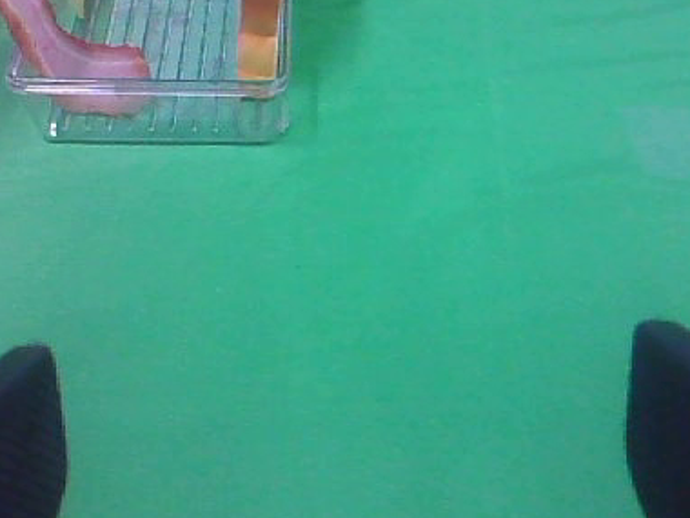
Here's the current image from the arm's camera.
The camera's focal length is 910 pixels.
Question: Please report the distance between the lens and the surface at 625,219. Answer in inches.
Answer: roughly 17.1 inches

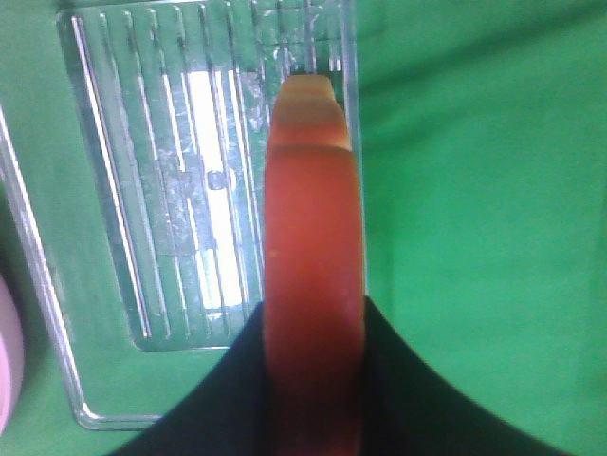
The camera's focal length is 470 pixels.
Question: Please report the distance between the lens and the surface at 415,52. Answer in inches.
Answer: roughly 8.0 inches

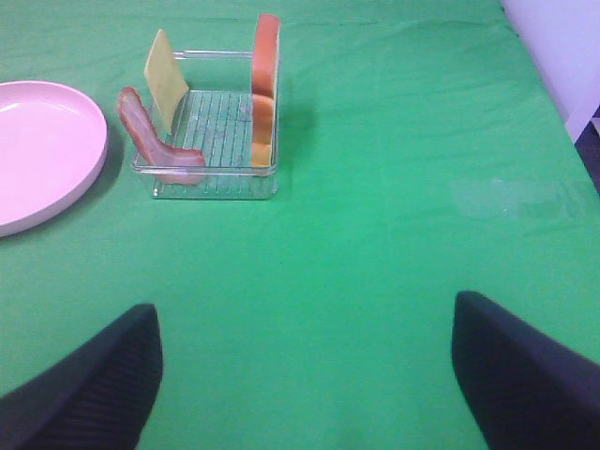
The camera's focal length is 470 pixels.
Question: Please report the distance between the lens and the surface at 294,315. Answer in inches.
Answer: roughly 14.9 inches

